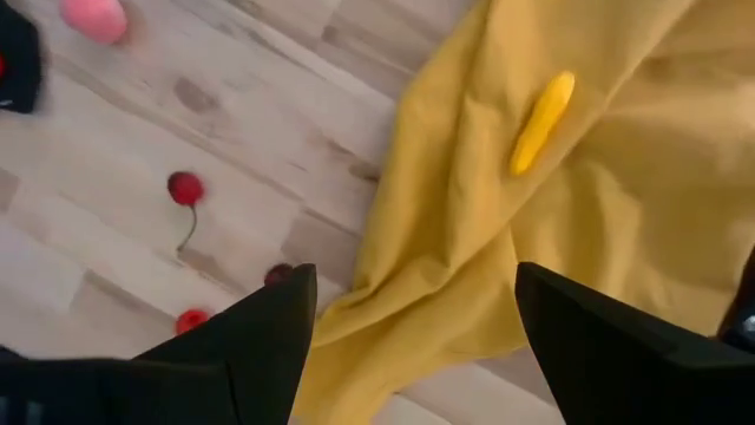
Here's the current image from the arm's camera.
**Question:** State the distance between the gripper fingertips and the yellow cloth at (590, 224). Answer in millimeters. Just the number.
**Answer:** 194

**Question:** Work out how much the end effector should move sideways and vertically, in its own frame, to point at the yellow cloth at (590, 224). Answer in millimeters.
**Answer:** right: 127; down: 40

